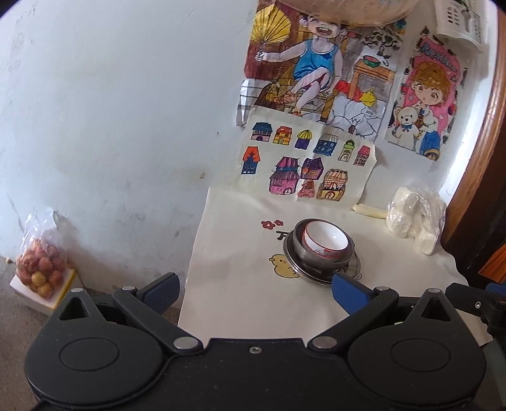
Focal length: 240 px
Edge to edge, the white bowl at (322, 237) spans 0.08 m.
The vector from the deep steel bowl at (310, 257) to the white bowl at (322, 237) has a length of 0.05 m.
